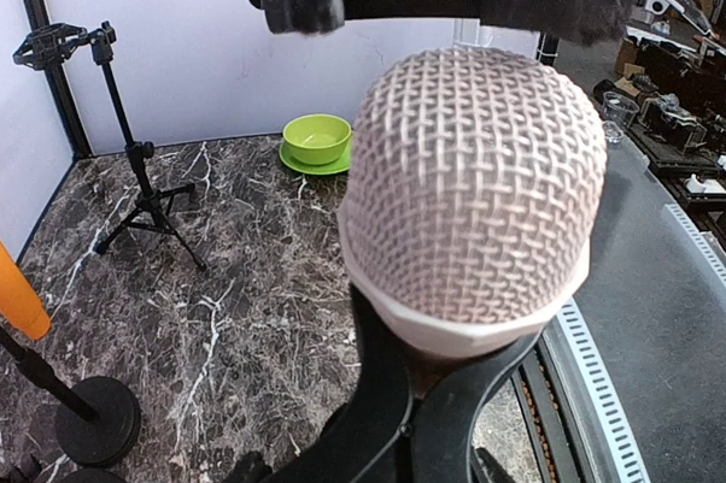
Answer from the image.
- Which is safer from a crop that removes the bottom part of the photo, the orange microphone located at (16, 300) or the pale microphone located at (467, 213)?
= the pale microphone
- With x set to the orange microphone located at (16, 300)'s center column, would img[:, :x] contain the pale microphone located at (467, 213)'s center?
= no
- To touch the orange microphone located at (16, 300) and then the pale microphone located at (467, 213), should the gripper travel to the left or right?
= right
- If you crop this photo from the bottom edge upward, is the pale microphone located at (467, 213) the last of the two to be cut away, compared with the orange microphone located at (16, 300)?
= yes
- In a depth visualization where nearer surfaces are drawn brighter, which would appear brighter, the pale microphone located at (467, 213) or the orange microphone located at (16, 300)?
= the pale microphone
